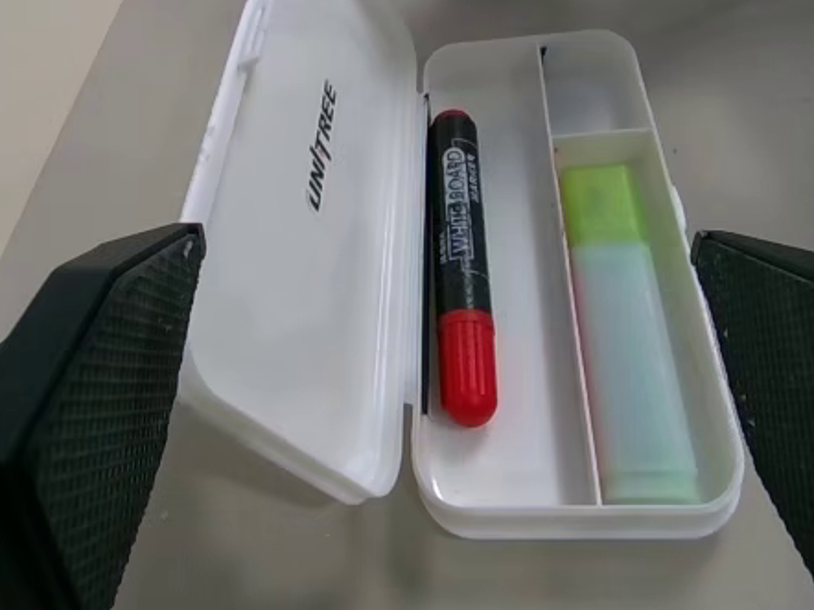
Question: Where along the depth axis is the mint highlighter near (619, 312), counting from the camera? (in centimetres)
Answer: 22 cm, roughly.

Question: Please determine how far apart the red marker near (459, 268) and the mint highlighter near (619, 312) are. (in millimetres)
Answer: Estimated: 51 mm.

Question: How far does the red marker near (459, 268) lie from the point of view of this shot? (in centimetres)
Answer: The camera is 22 cm from the red marker near (459, 268).

